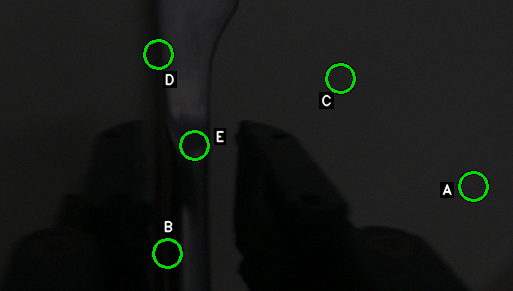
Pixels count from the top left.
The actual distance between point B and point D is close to 4 cm.
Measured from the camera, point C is 14 cm away.
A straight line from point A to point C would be 6 cm long.
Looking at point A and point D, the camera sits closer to point D.
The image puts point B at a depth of 10 cm.
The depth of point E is 10 cm.
